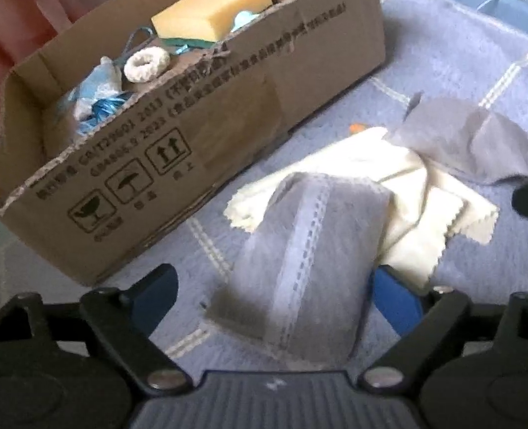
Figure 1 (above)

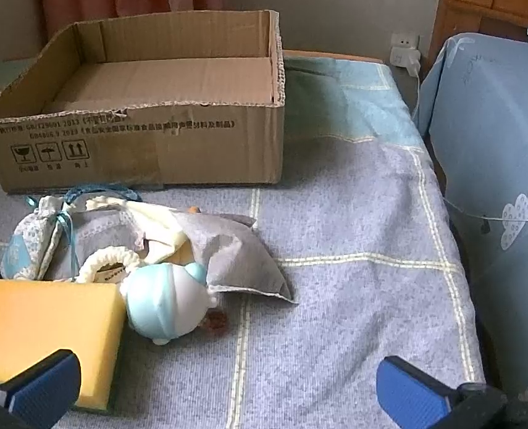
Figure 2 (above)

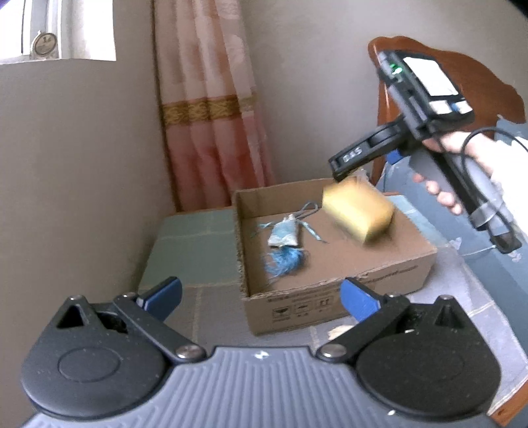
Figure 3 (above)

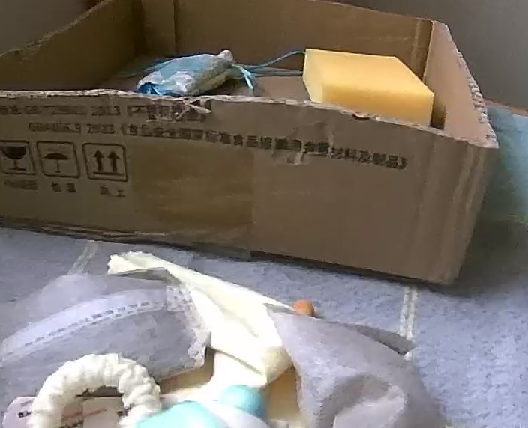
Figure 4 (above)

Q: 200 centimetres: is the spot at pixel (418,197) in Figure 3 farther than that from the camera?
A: No.
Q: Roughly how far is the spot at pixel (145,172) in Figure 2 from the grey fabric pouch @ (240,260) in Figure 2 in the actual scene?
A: 13.3 centimetres.
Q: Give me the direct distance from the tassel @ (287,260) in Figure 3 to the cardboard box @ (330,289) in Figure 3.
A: 10.2 centimetres.
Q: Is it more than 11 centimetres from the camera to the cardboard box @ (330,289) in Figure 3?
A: Yes.
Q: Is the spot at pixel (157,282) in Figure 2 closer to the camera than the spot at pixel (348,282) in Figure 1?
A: No.
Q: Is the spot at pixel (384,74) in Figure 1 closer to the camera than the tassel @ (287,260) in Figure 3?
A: Yes.
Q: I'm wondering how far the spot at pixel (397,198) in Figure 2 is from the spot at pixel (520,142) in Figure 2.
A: 51.7 centimetres.
